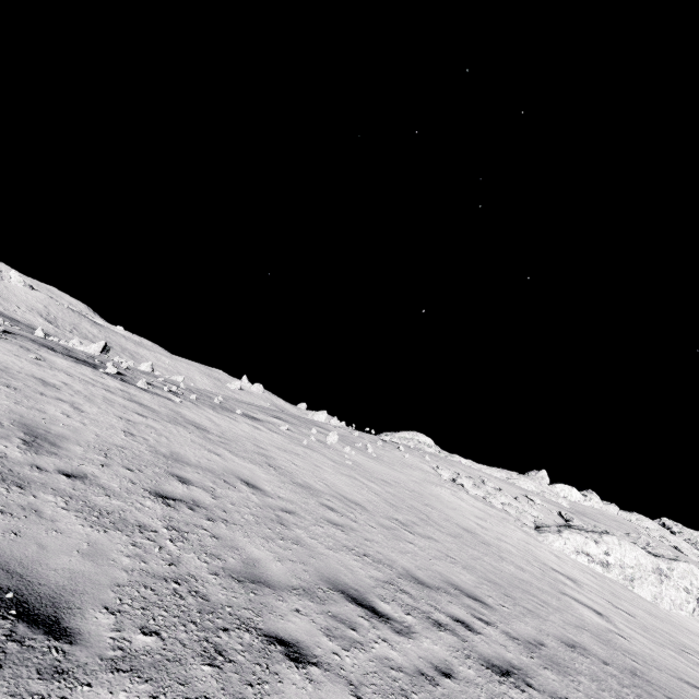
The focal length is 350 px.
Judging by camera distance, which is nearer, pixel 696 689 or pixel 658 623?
pixel 696 689

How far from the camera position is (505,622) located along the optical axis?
24.1 ft

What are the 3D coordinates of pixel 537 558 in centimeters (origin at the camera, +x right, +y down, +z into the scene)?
(838, 931, 1555)

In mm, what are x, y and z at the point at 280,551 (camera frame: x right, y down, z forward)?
(-1139, 3308, 5738)

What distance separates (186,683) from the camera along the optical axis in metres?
2.72

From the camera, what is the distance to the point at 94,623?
9.42ft

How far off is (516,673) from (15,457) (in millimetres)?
8043

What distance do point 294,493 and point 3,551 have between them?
260 inches

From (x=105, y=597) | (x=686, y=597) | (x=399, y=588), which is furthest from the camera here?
(x=686, y=597)

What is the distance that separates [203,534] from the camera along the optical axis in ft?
16.9

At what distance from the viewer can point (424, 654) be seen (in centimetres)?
472

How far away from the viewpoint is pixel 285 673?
329cm

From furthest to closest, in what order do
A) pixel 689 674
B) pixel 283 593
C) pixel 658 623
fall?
pixel 658 623
pixel 689 674
pixel 283 593

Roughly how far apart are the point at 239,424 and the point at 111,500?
34.3ft

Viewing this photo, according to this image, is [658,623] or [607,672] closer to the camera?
[607,672]

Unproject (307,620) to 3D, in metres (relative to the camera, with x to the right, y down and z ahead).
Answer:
(-0.52, 3.32, 4.28)

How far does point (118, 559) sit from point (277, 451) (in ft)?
31.0

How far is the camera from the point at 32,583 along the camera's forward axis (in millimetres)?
2965

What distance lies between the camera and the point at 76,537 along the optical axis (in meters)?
3.81

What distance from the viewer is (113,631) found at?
113 inches

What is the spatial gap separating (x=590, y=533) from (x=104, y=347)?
36.5m

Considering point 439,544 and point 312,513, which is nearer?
point 312,513

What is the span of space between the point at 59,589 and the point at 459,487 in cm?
2263
